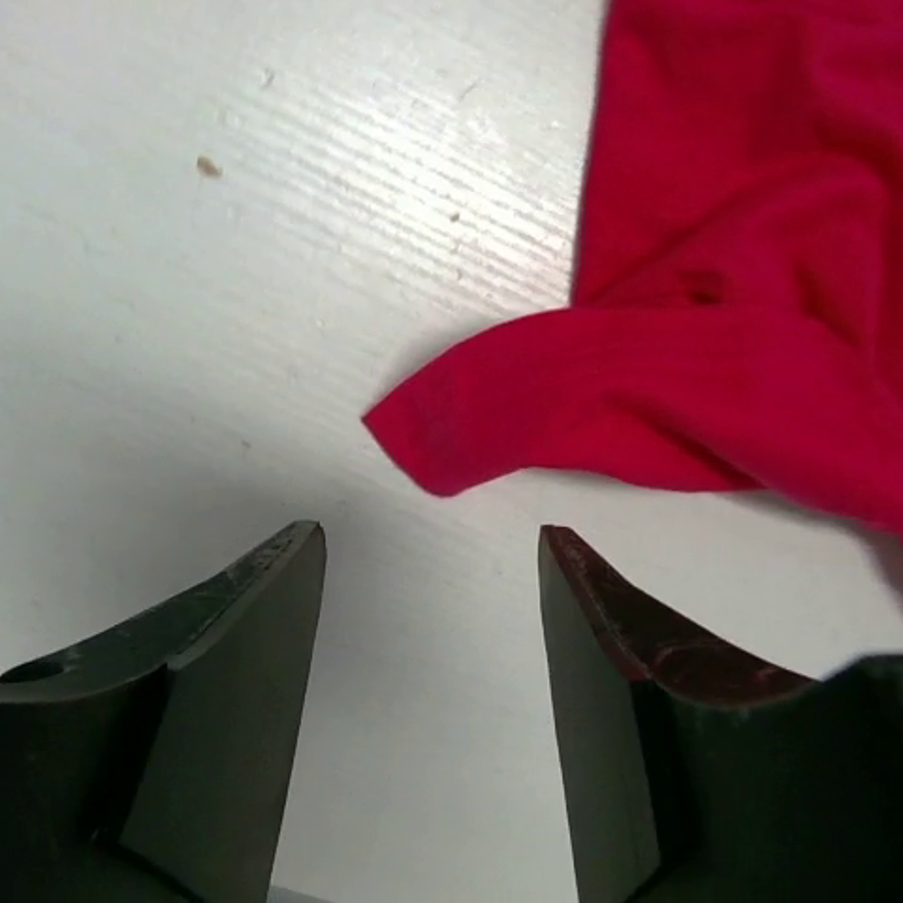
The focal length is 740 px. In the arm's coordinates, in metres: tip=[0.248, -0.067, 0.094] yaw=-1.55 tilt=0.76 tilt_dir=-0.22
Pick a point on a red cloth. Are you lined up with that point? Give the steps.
Red cloth: at (817, 315)
Spot straight below the gripper: (380, 473)
Offset right in the picture ~ 0.134 m
Offset up in the picture ~ 0.048 m
Picture right, in the arm's axes = (cos(yaw), sin(yaw)) = (cos(-1.55), sin(-1.55)) = (0.021, -1.000)
Picture up, in the arm's axes = (-sin(yaw), cos(yaw)) = (1.000, 0.021)
Move = offset right * picture right + offset up * picture up = 0.134 * (0.021, -1.000) + 0.048 * (1.000, 0.021) = (0.051, -0.133) m
Goal = tip + move = (0.248, -0.067) + (0.051, -0.133) = (0.299, -0.200) m
Distance to move = sqrt(0.051**2 + (-0.133)**2) = 0.142 m
Lined up (within 0.02 m)? 0.142 >= 0.02, so no
